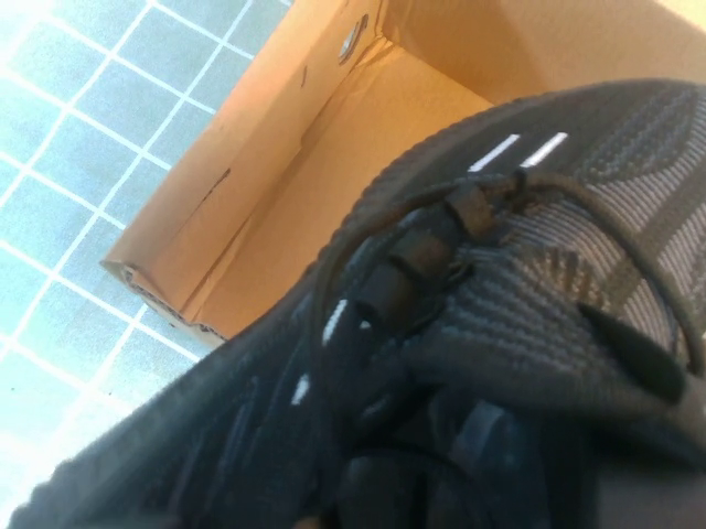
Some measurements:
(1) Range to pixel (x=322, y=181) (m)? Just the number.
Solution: 0.37
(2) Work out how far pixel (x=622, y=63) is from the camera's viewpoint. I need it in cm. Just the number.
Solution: 30
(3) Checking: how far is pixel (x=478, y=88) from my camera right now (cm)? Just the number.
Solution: 38
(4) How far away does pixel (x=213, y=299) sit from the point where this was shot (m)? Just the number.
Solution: 0.35
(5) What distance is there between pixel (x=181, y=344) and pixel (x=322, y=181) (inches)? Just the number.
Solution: 5
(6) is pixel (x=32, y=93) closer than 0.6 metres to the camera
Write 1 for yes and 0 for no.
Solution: 1
